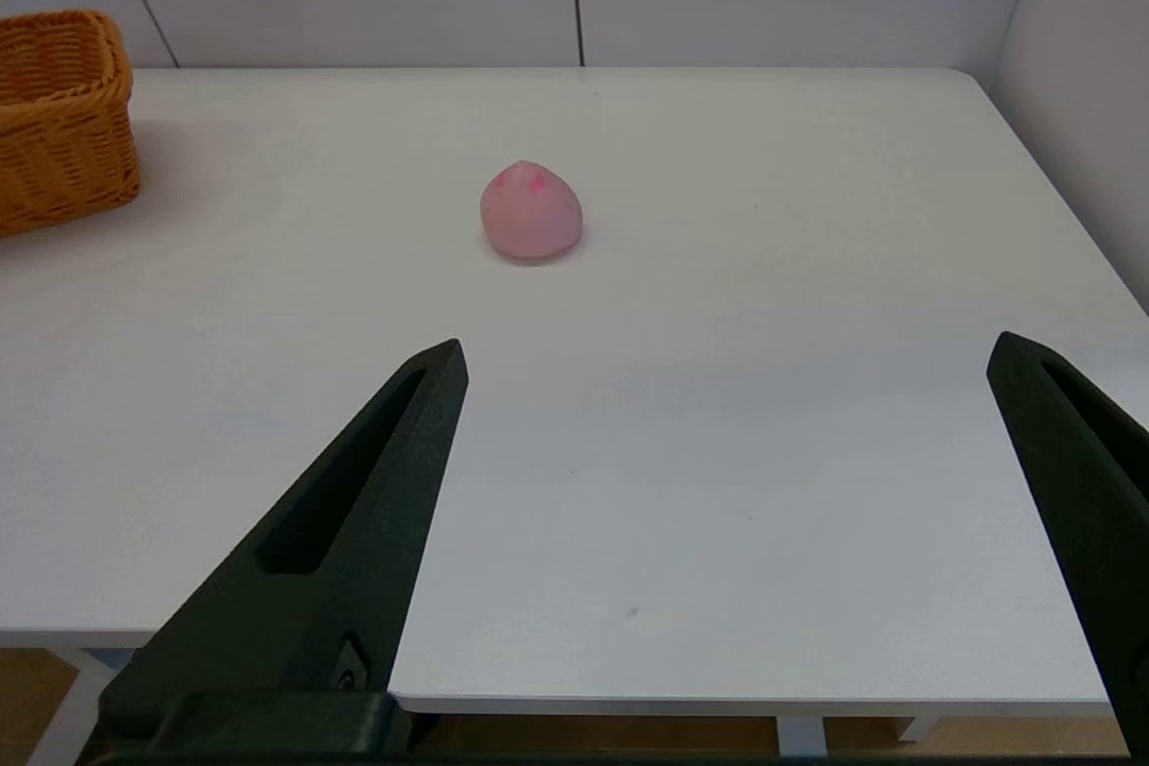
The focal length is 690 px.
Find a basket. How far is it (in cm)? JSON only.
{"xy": [50, 118], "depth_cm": 43.0}
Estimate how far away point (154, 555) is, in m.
0.290
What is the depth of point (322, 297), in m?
0.416
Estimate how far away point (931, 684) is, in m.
0.249
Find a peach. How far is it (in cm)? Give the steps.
Location: (531, 211)
Edge pixels: (506, 167), (552, 260)
Size in the image = √((552 − 506)² + (260 − 167)²) = 104 px
True size ≈ 6.3 cm
Depth = focal length × true size ÷ size in the image = 690 × 6.3 ÷ 104 = 41.8 cm
